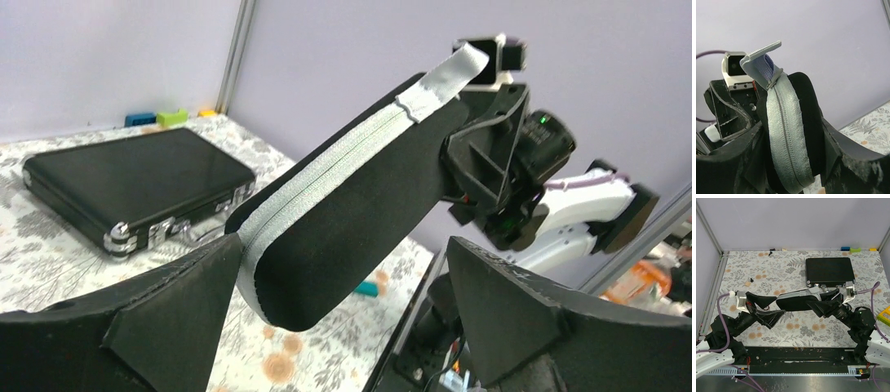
Q1. Work out how far point (x=400, y=207) is from the case near (x=351, y=221). Use millimeters. Number only.
A1. 37

Q2. Work out how far point (x=591, y=347) is from point (x=527, y=167). Use millimeters. Number only.
A2. 316

Q3. Work out how far point (x=540, y=319) is from point (x=402, y=147). Use millimeters. Number only.
A3. 122

